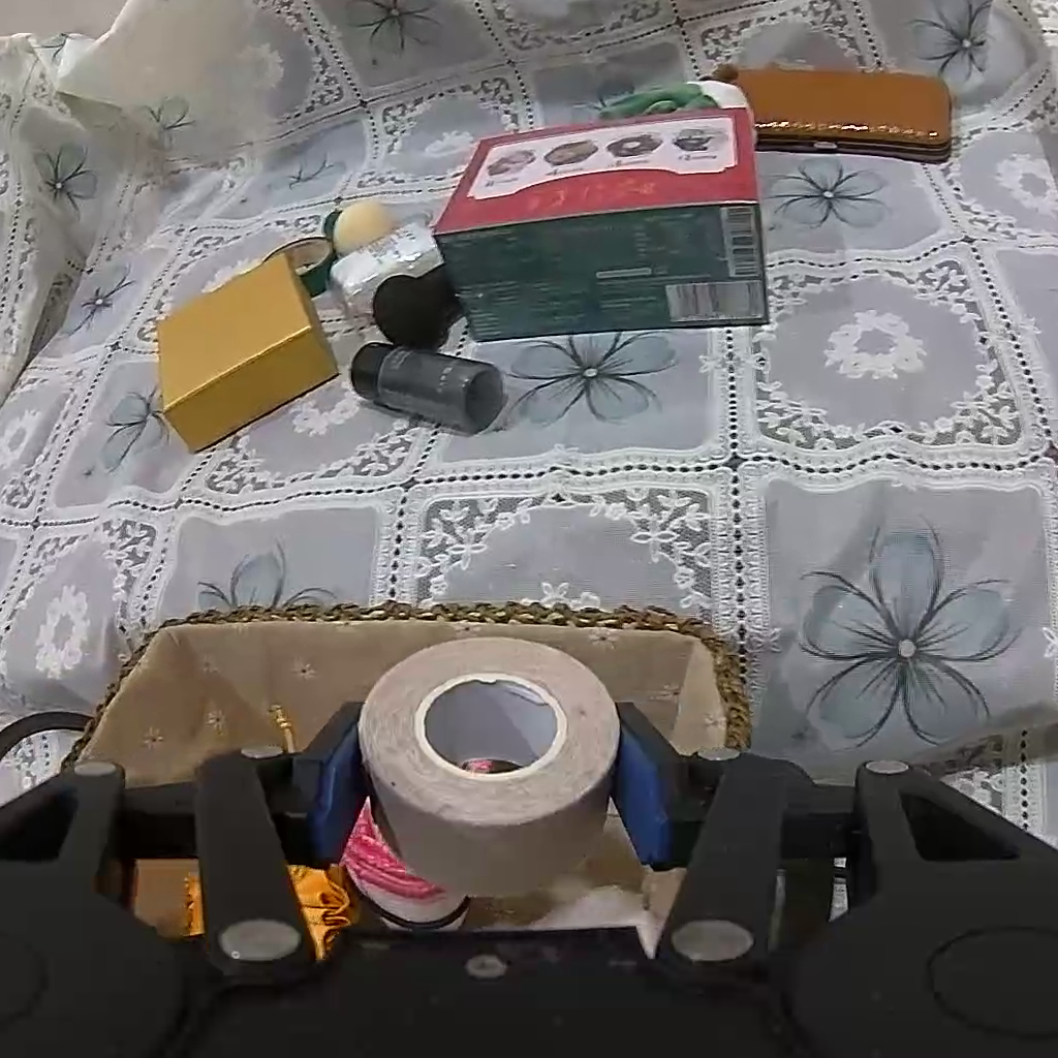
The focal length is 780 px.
If this photo were placed immediately to the right of another photo, would the gold box at (244, 347) be closer to the join than to this photo's outer edge?
Answer: yes
Is a small rightward camera yaw a good way to centre the gold box at (244, 347)?
Answer: no
